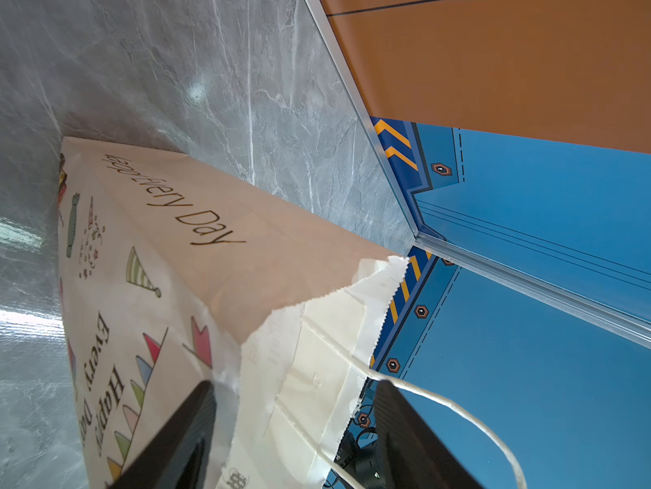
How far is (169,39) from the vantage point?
0.824 feet

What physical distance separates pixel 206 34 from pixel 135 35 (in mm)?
70

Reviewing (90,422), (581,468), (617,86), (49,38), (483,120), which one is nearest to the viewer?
(90,422)

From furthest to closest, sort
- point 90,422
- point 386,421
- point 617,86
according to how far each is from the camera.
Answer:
point 617,86 > point 90,422 > point 386,421

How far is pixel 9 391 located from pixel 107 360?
10.20 inches

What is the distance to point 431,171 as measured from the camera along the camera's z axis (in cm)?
64.0

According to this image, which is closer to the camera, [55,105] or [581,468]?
[55,105]

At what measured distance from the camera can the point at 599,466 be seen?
2.405 ft

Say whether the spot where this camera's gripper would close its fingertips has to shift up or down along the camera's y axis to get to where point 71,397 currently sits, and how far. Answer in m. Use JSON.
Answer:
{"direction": "down", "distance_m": 0.120}

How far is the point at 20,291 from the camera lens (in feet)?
0.747

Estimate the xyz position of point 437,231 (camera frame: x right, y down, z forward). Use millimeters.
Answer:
(358, -39, 936)

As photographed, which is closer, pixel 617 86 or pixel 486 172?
pixel 617 86

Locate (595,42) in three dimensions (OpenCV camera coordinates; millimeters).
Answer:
(254, -180, 287)

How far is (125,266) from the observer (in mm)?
124

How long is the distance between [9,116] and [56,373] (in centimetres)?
24.9

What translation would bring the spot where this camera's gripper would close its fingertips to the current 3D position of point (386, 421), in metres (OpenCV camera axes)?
(0.029, 0.002, -0.008)

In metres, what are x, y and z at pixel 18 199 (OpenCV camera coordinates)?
(-0.263, -0.036, 0.206)

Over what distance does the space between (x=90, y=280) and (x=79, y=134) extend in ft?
0.530

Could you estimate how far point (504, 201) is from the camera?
0.607 meters

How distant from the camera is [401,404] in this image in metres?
0.083

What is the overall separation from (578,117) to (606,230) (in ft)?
0.903

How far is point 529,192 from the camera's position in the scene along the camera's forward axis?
1.780ft

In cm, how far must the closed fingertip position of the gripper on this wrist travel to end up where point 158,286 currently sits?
6.8

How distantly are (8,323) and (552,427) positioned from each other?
1.097m

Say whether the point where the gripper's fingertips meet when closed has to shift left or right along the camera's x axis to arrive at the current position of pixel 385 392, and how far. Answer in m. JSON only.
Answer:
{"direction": "right", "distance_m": 0.029}

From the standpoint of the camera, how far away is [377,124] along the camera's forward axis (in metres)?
0.583

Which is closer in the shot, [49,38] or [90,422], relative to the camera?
[90,422]
